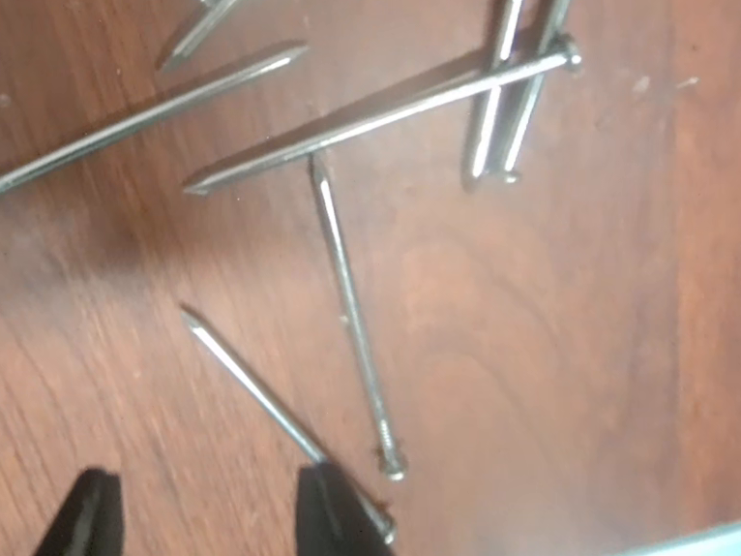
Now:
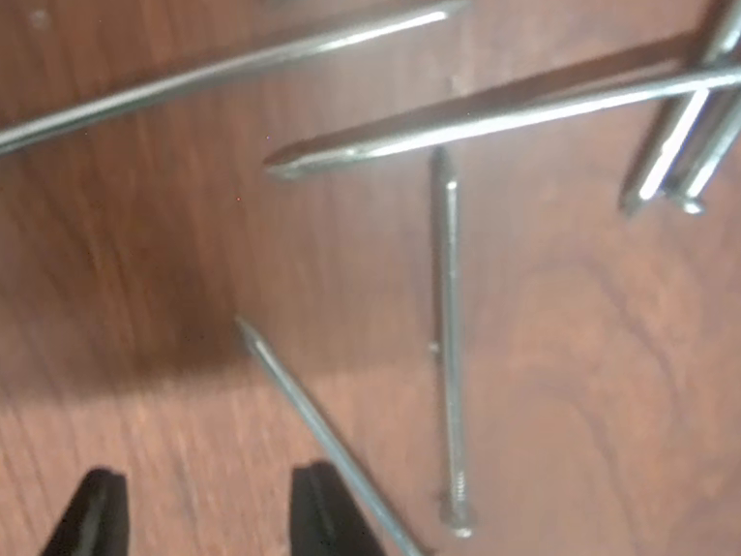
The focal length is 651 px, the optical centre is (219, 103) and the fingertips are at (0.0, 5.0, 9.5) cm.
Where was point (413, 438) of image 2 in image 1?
[345, 400]
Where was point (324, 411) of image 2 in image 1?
[267, 385]
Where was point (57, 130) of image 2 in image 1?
[25, 178]
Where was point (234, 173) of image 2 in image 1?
[161, 196]
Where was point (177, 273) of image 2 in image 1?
[130, 280]
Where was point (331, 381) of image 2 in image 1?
[267, 357]
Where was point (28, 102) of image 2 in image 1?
[2, 160]
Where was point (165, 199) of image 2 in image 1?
[112, 221]
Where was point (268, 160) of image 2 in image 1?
[184, 182]
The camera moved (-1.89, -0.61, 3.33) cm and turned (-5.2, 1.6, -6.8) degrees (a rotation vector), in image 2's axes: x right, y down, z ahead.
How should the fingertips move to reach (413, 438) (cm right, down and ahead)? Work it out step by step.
In image 1: (345, 400)
Lens distortion: small
Corrected for the turn = (345, 400) rotated by (5.2, -1.6, 6.8) degrees = (291, 341)
Shift in x = 291 - 413 = -122 px
Pixels from centre = 291 - 219 = 72 px
Depth = (focal length * move right - pixels from centre * move ahead) / shift = (651 * (-1.89) - 72 * 3.33) / (-122) = (-1230.39 - 239.76) / (-122) = -1470.15 / (-122) = 12.1 cm
Right of the camera ≈ 3.6 cm
Down from the camera ≈ 5.8 cm
Offset = (right, down, depth) - fingertips = (3.6, 5.8, 12.1) - (0.0, 5.0, 9.5) = (3.6, 0.8, 2.6) cm
If I closed now, would that point be between the fingertips? no
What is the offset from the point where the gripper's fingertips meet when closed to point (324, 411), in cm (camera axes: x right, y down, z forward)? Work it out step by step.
In image 1: (267, 385)
Lens distortion: small
Corrected for the turn = (267, 385) rotated by (5.2, -1.6, 6.8) degrees = (218, 320)
Shift in x = 218 - 324 = -106 px
Pixels from centre = 218 - 219 = -1 px
Depth = (focal length * move right - pixels from centre * move ahead) / shift = (651 * (-1.89) - (-1) * 3.33) / (-106) = (-1230.39 - (-3.33)) / (-106) = -1227.06 / (-106) = 11.6 cm
Right of the camera ≈ 1.9 cm
Down from the camera ≈ 5.1 cm
Offset = (right, down, depth) - fingertips = (1.9, 5.1, 11.6) - (0.0, 5.0, 9.5) = (1.9, 0.1, 2.1) cm
If I closed now, would that point be between the fingertips? no
